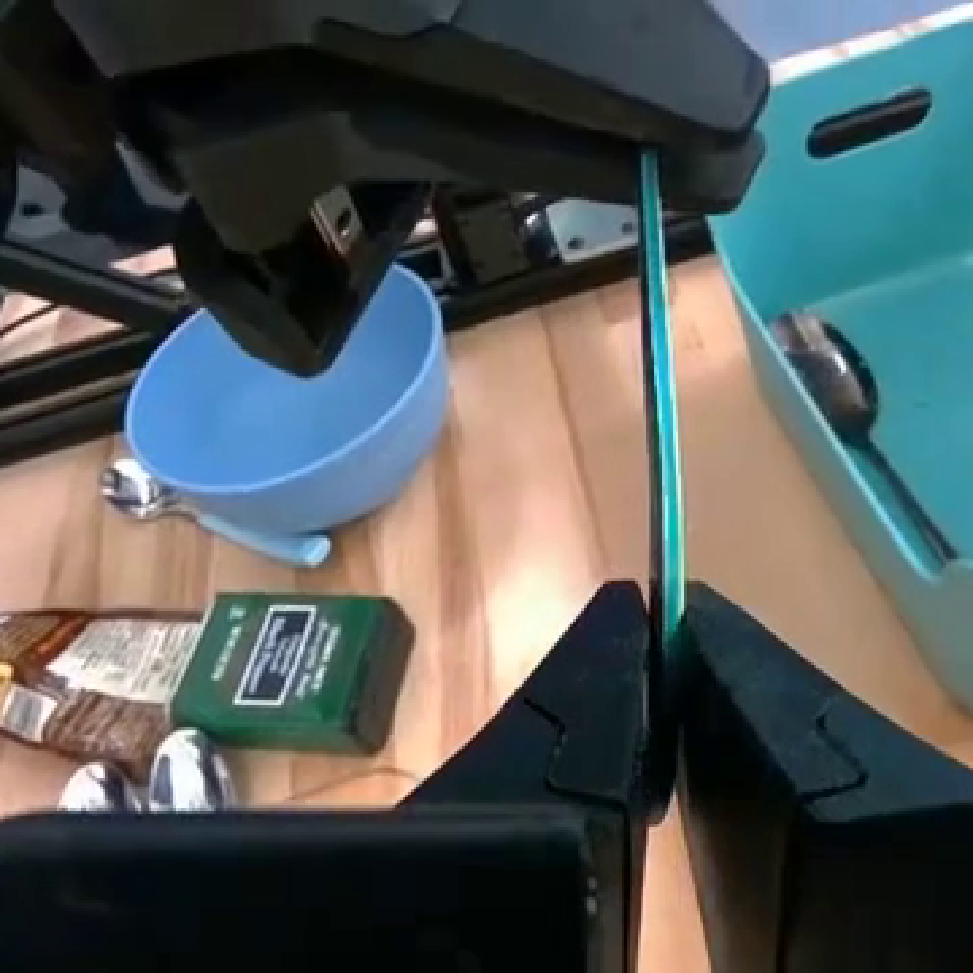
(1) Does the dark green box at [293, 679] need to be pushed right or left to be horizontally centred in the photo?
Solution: right
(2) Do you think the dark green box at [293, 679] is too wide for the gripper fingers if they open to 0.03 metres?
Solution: yes
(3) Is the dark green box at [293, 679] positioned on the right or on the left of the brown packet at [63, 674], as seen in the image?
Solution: right
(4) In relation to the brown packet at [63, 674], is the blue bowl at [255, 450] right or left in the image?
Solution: right
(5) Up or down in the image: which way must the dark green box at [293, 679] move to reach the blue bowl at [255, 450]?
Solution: up
